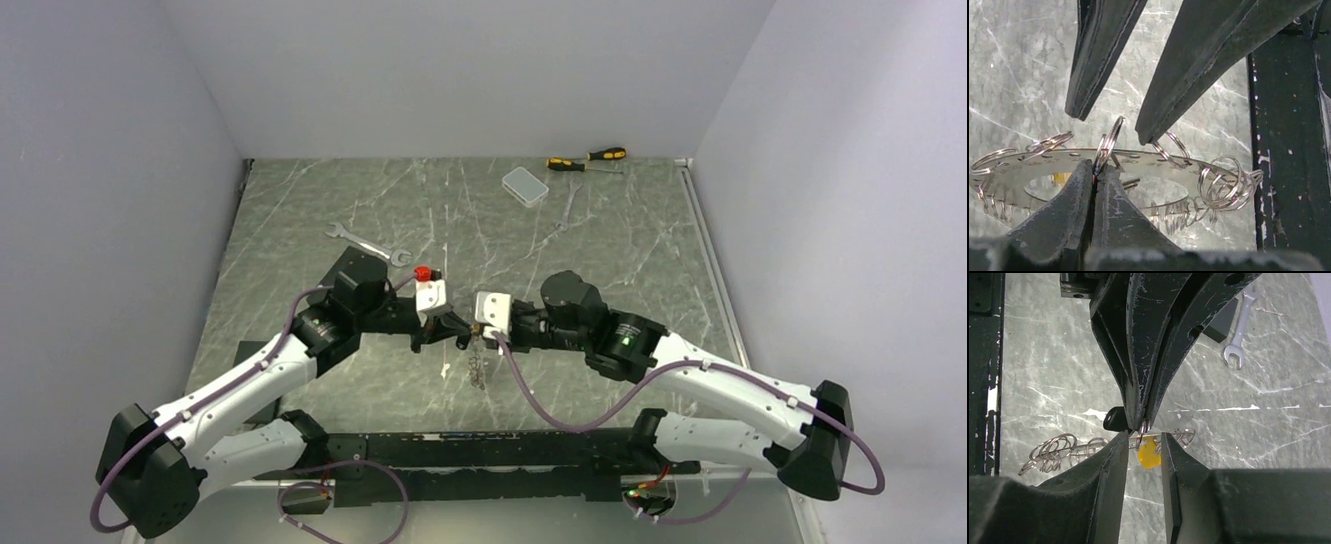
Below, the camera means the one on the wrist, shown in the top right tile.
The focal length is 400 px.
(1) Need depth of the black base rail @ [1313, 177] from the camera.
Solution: Roughly 35.6 cm.
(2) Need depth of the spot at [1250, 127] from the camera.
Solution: Roughly 37.7 cm.
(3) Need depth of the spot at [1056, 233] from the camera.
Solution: Roughly 8.0 cm.
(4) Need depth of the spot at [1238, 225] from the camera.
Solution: Roughly 33.8 cm.
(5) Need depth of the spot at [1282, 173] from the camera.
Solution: Roughly 35.6 cm.
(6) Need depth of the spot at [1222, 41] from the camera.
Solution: Roughly 10.6 cm.
